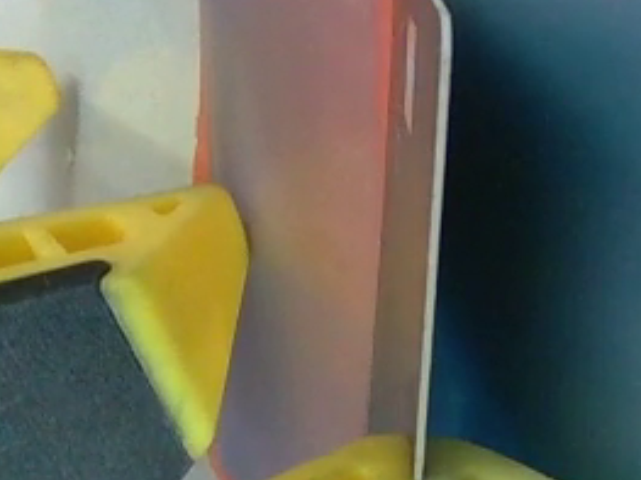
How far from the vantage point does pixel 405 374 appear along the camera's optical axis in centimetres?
9.4

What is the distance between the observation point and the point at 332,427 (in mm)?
146

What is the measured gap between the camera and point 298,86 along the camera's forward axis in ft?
0.476

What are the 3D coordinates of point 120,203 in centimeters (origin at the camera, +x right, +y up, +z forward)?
(-3.1, 0.6, 15.3)

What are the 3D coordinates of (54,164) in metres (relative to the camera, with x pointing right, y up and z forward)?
(-0.072, 0.021, 0.266)

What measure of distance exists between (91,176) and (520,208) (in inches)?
6.46

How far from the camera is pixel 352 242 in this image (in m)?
0.134

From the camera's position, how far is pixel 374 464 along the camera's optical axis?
3.38 inches

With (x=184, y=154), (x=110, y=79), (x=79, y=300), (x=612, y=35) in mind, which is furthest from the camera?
(x=110, y=79)

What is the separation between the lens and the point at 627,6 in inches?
3.20

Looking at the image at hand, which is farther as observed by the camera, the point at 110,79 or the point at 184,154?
the point at 110,79

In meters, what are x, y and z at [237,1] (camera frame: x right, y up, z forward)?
(-0.014, 0.041, 0.163)

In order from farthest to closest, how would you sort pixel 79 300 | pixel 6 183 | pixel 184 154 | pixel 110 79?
pixel 6 183
pixel 110 79
pixel 184 154
pixel 79 300

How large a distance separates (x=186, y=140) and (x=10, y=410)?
79 millimetres

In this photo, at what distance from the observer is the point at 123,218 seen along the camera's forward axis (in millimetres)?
149

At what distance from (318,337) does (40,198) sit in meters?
0.157

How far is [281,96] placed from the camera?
15.1 cm

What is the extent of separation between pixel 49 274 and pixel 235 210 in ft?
0.131

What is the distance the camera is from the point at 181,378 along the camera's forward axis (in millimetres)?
141

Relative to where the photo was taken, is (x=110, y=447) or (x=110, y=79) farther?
(x=110, y=79)

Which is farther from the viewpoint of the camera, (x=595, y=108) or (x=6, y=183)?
(x=6, y=183)
